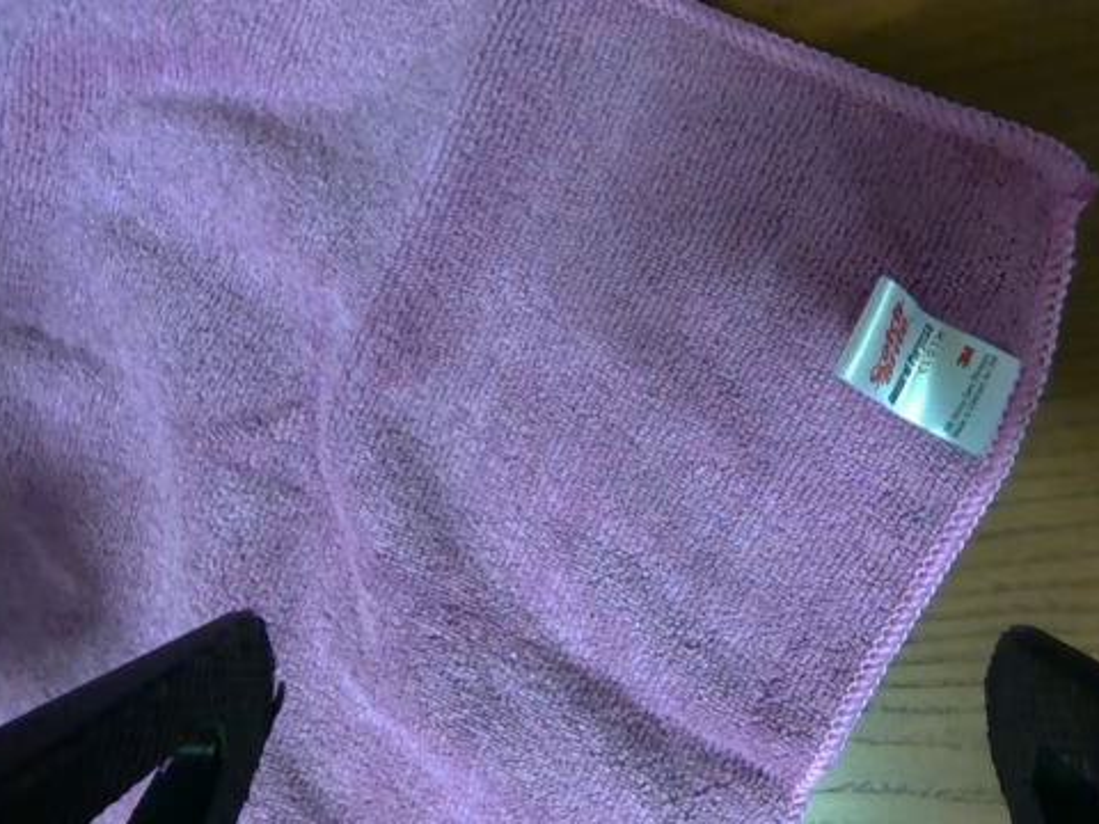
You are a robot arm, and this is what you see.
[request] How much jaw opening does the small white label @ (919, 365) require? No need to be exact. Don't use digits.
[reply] two centimetres
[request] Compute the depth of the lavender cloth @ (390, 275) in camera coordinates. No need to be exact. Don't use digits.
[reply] eighteen centimetres
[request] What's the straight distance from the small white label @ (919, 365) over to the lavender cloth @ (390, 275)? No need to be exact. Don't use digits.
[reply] twelve centimetres
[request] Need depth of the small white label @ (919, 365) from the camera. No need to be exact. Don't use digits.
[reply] fifteen centimetres
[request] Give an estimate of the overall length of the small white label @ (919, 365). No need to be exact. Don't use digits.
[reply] three centimetres
